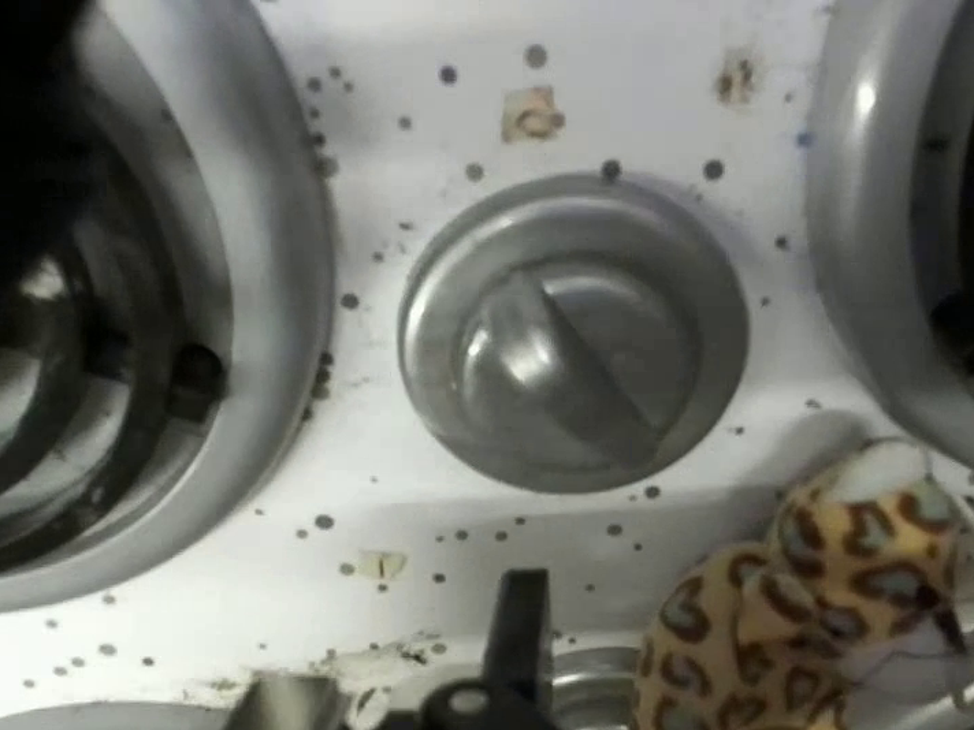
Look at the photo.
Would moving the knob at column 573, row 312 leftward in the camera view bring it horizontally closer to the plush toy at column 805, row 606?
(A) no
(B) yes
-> (A)
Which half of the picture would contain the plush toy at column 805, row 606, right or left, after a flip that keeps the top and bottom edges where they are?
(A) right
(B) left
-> (B)
